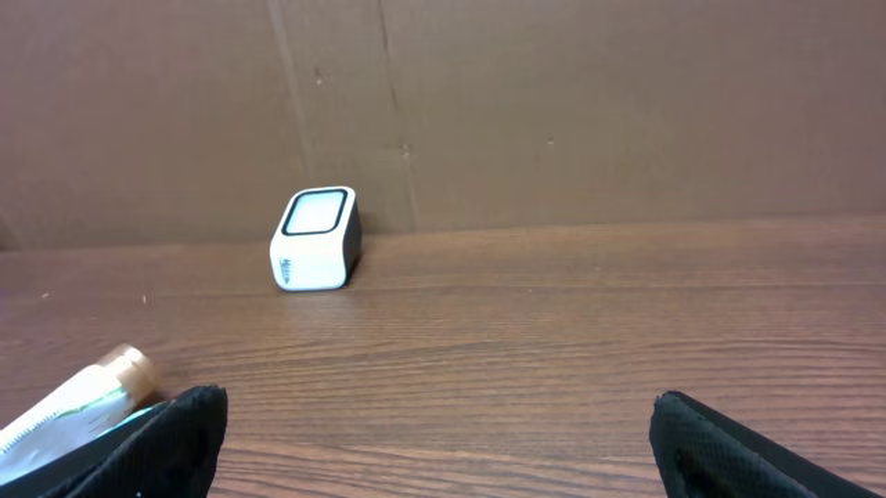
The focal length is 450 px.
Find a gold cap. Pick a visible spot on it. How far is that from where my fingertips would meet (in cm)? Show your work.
Where the fingertips would meet: pixel (438, 412), depth ≈ 9.5 cm
Gold cap: pixel (130, 365), depth ≈ 35.7 cm
Forward = object depth − fingertip depth = 35.7 − 9.5 = 26.2 cm
Right of the fingertips ≈ -24.7 cm
Down from the fingertips ≈ 6.0 cm
Total distance = √(forward² + right² + down²) = √(26.2² + (-24.7)² + 6.0²) = 36.5 cm
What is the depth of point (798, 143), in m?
0.532
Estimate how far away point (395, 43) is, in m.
0.560
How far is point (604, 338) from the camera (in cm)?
39.8
